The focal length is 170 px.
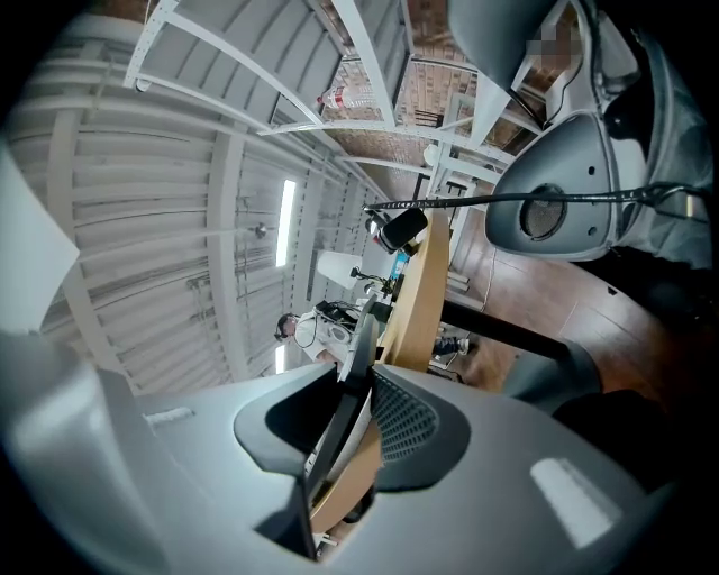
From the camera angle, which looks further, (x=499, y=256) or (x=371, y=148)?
(x=371, y=148)

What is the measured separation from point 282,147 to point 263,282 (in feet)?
7.271

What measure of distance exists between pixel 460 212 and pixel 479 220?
0.693 m

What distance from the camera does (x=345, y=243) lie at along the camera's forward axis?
4.669 metres

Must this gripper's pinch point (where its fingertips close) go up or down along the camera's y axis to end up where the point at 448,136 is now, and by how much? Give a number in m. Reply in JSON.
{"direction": "up", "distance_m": 0.753}

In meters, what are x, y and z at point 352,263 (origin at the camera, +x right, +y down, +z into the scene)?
(-0.027, -0.088, 0.716)

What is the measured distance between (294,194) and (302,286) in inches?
79.61

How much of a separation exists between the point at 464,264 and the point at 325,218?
3.071 metres

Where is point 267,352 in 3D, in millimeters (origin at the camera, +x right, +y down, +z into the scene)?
(-2075, 1560, 3473)

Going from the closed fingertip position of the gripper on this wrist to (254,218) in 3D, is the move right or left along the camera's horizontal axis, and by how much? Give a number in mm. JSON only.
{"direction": "left", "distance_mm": 1517}

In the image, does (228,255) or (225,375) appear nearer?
(228,255)

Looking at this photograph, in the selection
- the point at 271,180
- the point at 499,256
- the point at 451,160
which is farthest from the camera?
the point at 271,180

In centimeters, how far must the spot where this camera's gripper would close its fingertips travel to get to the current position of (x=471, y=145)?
101.9

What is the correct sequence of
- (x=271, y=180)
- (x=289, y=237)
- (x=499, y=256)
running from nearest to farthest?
(x=499, y=256) < (x=271, y=180) < (x=289, y=237)

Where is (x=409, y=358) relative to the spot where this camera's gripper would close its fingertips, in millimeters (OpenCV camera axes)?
(43, 0, 5)

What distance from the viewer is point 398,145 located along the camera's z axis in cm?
191.2

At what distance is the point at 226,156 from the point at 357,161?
7.137 feet

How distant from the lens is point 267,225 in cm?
246.6

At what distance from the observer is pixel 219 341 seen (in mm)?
2177

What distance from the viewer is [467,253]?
2.058 metres

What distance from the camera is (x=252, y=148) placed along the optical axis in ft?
5.356

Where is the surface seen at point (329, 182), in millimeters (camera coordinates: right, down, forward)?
(-638, -2256, 3413)

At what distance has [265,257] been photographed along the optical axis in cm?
267.0

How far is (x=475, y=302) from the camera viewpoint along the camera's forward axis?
1.405 meters

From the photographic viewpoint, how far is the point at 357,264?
733mm

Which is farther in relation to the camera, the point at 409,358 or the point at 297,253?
the point at 297,253

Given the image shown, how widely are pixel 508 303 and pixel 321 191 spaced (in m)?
3.381
